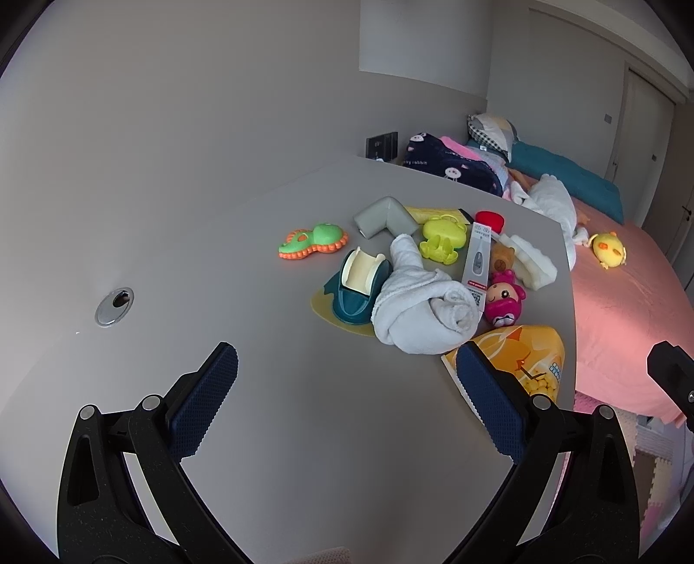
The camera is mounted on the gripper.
The camera sees point (326, 434) at a depth of 6.3 inches.
Between point (201, 182) and point (358, 481), the more distant from the lens is point (201, 182).
Along the camera's viewing axis, point (271, 146) is 15.6 inches out.
The depth of point (251, 377) is 7.4 inches.
The depth of point (140, 370) is 7.0 inches.
